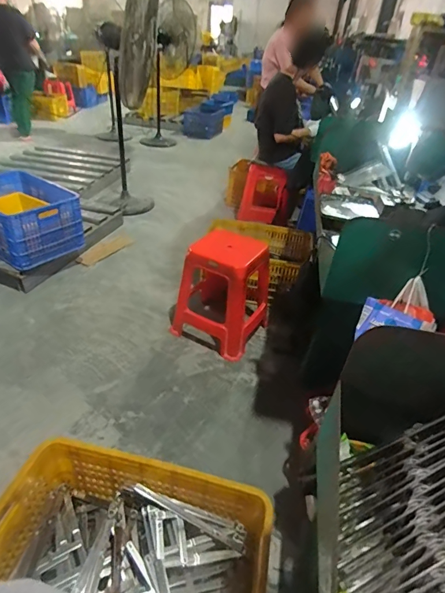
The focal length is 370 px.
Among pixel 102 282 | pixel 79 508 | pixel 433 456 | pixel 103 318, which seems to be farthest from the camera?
pixel 102 282

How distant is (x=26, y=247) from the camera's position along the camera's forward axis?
6.084ft

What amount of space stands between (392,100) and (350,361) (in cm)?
213.7

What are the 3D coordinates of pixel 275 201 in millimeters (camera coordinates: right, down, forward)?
(389, -700, 2759)

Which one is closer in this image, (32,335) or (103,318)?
(32,335)

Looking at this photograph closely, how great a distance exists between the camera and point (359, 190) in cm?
175.2

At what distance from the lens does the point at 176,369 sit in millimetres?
1630

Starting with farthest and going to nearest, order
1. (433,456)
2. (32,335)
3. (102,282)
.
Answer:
(102,282), (32,335), (433,456)

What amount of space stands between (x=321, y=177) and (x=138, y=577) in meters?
1.704

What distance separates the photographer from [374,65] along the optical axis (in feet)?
7.462

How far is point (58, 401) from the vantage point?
1.437 meters

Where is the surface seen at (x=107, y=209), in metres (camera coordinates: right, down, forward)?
(-0.818, -0.617, 2.658)

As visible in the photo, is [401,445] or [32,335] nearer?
[401,445]

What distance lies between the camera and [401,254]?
904mm

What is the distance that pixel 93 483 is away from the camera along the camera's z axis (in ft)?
3.440

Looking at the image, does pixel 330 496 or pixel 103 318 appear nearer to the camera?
pixel 330 496

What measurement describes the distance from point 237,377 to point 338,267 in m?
0.822

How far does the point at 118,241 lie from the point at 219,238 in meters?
1.125

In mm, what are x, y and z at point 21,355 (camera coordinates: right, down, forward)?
(-851, 251, 1588)

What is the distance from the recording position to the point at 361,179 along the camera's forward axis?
5.807 ft

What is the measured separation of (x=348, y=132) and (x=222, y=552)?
172.5cm

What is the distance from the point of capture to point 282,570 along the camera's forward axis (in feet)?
3.398

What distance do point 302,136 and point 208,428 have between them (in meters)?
1.890
